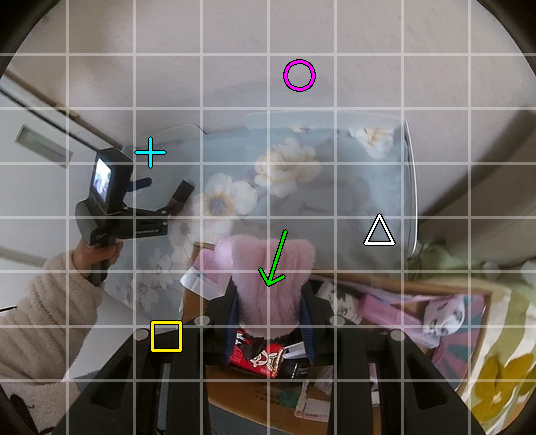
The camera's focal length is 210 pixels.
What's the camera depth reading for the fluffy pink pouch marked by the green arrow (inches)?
4.1 inches.
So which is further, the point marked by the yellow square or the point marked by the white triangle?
The point marked by the white triangle.
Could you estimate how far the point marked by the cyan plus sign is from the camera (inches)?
16.8 inches.
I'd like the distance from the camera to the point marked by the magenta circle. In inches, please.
8.2 inches.
